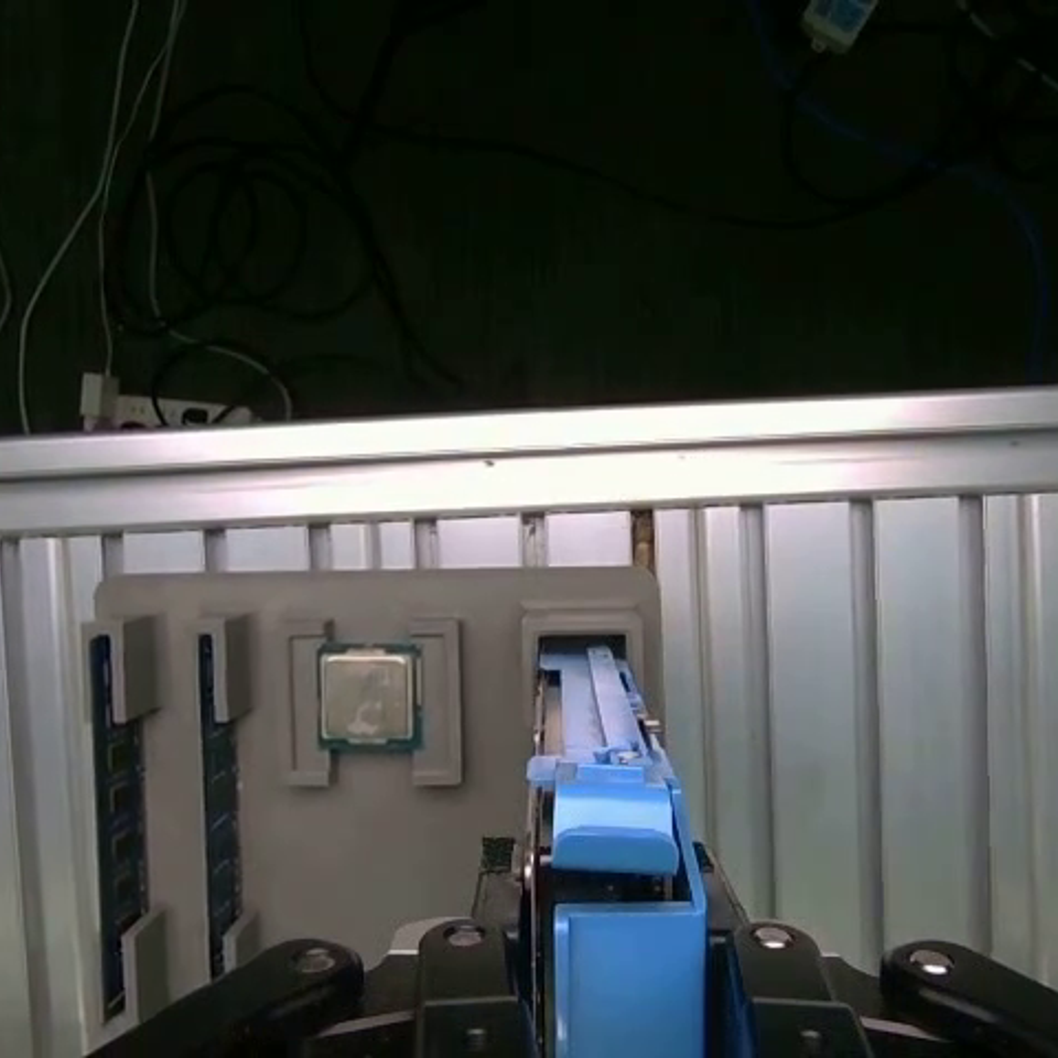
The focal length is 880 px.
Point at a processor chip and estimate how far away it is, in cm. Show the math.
Position in the image: (364, 682)
Endpoints: (368, 646), (368, 746)
Size in the image = 746 - 646 = 100 px
True size ≈ 3.5 cm
Distance from the camera = focal length × true size / size in the image = 880 × 3.5 / 100 = 30.8 cm
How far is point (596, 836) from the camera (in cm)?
12.4
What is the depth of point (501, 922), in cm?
11.6
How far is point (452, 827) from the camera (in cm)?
31.8
